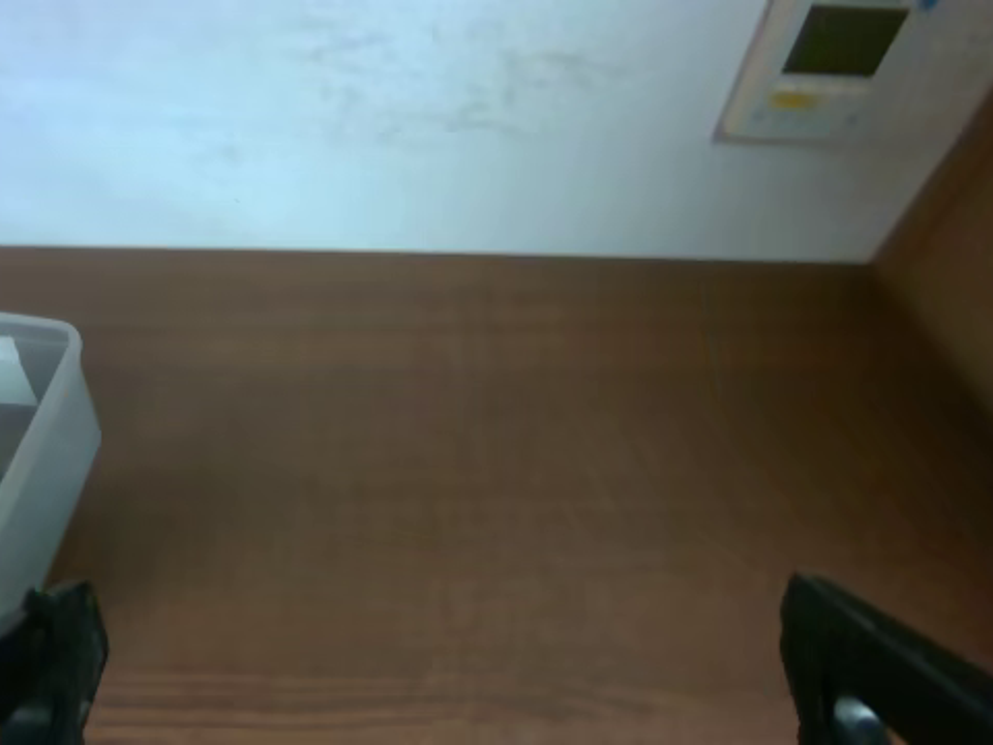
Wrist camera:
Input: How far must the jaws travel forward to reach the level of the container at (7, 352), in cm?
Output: Looks like 31.4 centimeters.
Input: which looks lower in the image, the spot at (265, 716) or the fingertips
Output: The spot at (265, 716) is lower in the image.
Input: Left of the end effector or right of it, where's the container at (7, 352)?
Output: The container at (7, 352)? left.
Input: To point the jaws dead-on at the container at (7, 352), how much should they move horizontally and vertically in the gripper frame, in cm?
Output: Go 26.7 centimeters to the left and 9.4 centimeters down.
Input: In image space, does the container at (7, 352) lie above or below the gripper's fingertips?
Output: In the photo, the container at (7, 352) is above the gripper's fingertips.
